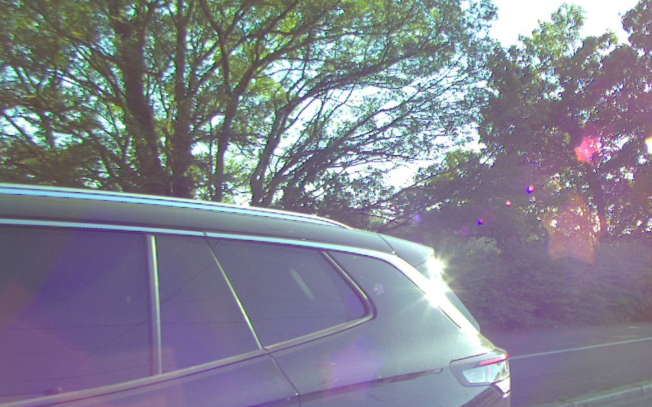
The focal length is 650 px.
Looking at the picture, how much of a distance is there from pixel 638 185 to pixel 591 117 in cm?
309

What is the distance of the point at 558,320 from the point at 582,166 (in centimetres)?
1065

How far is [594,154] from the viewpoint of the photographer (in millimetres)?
20834

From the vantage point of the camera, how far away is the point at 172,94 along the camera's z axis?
413 inches

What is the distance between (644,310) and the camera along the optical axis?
13577 mm

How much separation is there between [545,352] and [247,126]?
17.4 feet

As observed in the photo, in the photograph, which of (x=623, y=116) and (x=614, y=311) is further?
(x=623, y=116)

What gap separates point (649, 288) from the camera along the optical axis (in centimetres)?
1358

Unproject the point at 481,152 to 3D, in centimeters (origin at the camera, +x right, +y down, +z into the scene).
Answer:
(370, -118, 1503)

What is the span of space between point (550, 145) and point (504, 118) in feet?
49.6

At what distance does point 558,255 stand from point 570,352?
14.0 feet

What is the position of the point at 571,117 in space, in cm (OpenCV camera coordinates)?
(809, -273, 2047)

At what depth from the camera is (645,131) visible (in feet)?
62.1

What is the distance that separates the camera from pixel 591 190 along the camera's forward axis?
19961 mm

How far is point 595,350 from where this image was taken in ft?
28.8

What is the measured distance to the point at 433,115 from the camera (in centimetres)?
1165

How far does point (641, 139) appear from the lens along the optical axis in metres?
19.5

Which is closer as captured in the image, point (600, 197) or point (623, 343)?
point (623, 343)

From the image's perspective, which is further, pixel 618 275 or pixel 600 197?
pixel 600 197

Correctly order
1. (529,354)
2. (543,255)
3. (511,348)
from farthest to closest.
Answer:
1. (543,255)
2. (511,348)
3. (529,354)

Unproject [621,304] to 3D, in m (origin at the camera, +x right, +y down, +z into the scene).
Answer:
(6.46, 2.11, 13.21)

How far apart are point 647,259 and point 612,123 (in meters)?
7.11

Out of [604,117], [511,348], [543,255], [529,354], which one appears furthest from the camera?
[604,117]
